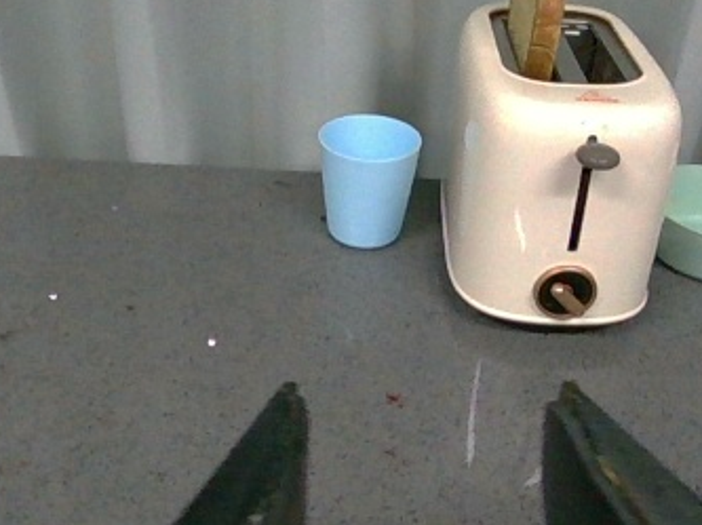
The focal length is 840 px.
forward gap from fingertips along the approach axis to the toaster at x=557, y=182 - 37.4 cm
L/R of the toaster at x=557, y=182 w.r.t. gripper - right
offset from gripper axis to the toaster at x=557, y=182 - 12.0 cm to the right, 15.5 cm down
